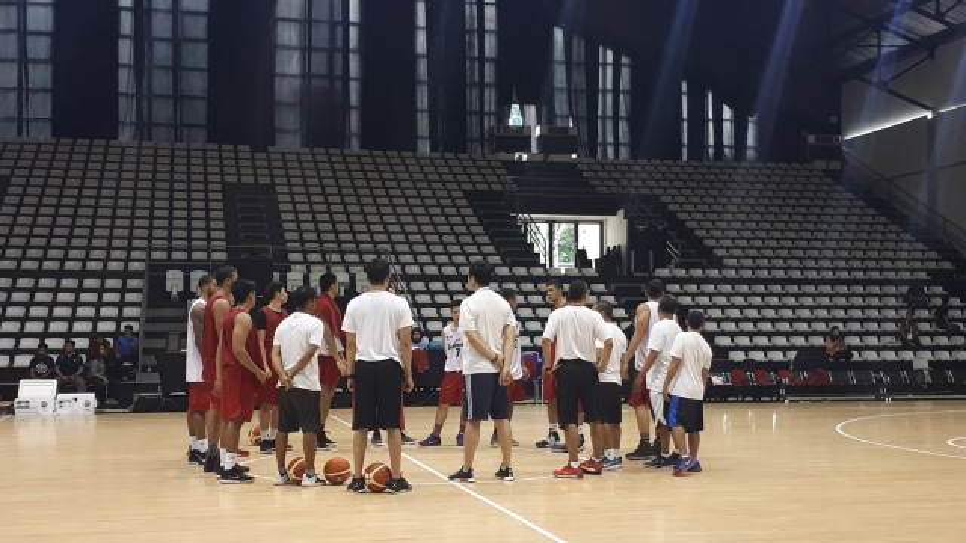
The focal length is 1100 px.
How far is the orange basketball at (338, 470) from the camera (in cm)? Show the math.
Opposite edges: (322, 470), (351, 470)
Actual size ≈ 22.7 cm
Apparent size = 351 - 322 = 29 px
Depth = focal length · actual size / apparent size = 1100 · 22.7 / 29 = 861.0 cm
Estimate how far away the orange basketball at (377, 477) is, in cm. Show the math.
Opposite edges: (377, 462), (377, 492)
Actual size ≈ 22.7 cm
Apparent size = 492 - 462 = 30 px
Depth = focal length · actual size / apparent size = 1100 · 22.7 / 30 = 832.3 cm
